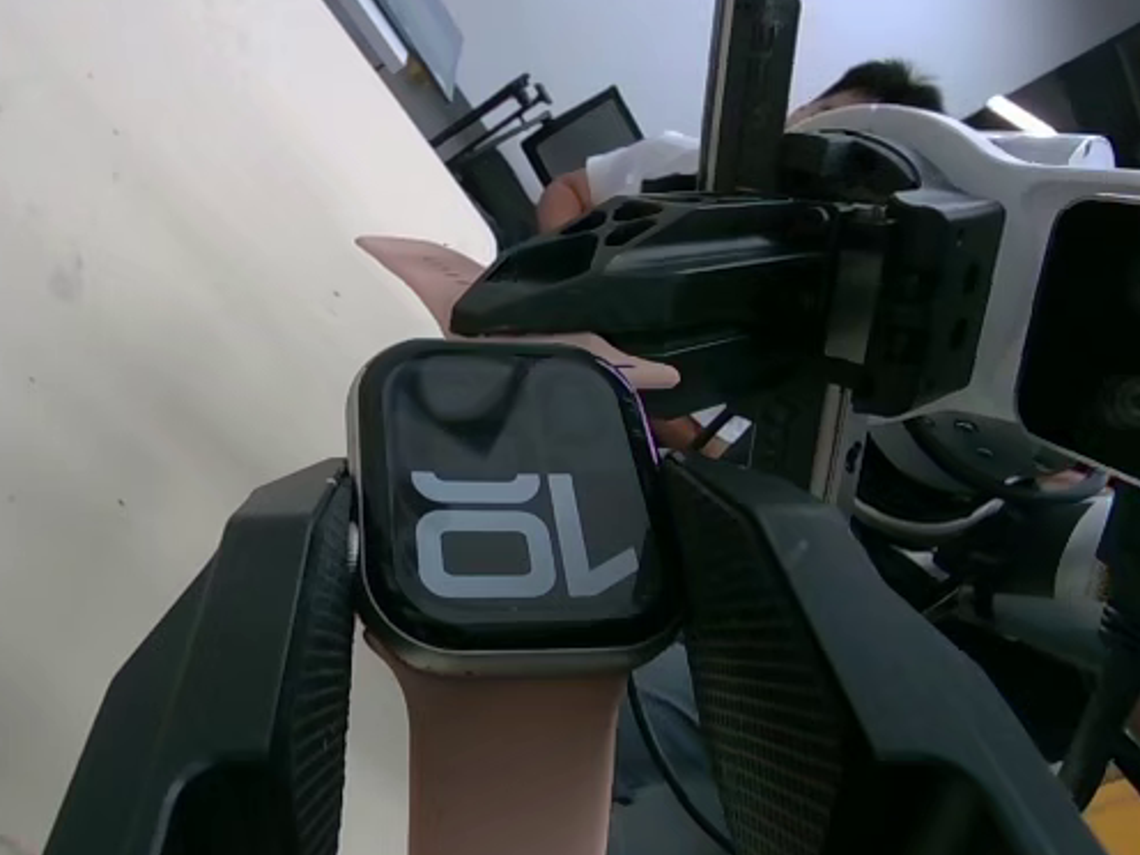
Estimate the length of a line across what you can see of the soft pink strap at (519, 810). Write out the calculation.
Physical span ≈ 2.0 cm
Edge pixels: (412, 802), (607, 817)
Span in pixels = √((607 - 412)² + (817 - 802)²) = 196 px
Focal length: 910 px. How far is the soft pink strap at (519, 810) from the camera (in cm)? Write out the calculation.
Depth = focal length · physical span / span in pixels = 910 · 2.0 / 196 = 9.3 cm
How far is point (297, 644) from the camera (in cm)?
6.7
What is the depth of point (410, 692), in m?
0.090
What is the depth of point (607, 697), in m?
0.091
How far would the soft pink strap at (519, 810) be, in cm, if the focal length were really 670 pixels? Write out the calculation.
Depth = focal length · physical span / span in pixels = 670 · 2.0 / 196 = 6.8 cm
